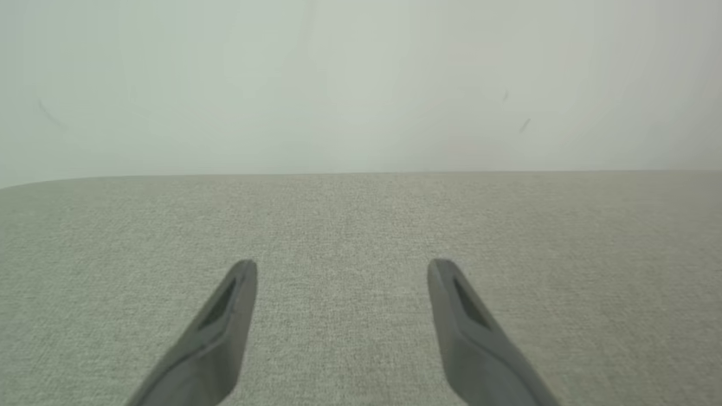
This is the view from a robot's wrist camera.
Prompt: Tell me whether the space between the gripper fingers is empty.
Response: Yes, it's empty.

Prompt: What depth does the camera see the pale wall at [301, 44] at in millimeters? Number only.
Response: 507

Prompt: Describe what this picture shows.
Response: Two grey gripper fingers reach in from the bottom over an empty, speckled grey-green surface, with a pale, lightly marked wall behind it.

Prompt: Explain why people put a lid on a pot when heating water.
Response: A lid traps heat and steam, so the water boils faster and uses less energy.

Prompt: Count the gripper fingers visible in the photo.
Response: There are two gripper fingers.

